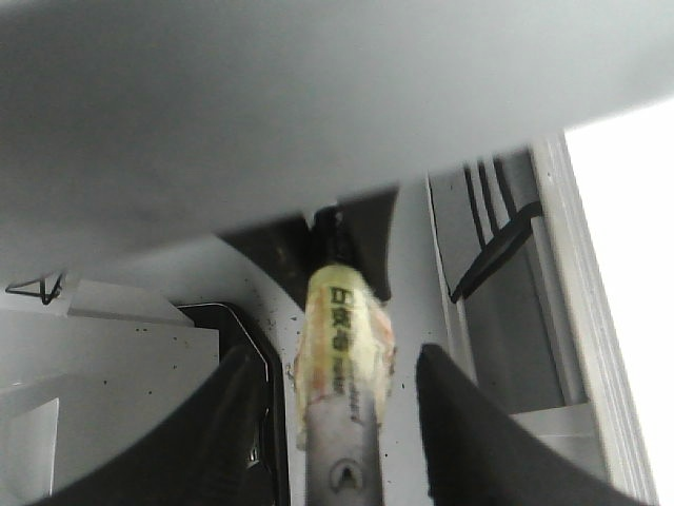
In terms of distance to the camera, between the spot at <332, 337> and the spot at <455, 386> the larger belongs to the spot at <332, 337>.
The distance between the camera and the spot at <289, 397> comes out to 103.3 cm.
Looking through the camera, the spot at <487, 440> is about 7.8 cm away.
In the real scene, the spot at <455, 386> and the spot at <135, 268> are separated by 117.0 cm, point to point.
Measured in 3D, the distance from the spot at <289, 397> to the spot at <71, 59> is 103.0 cm.
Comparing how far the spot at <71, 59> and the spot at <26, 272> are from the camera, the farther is the spot at <26, 272>.
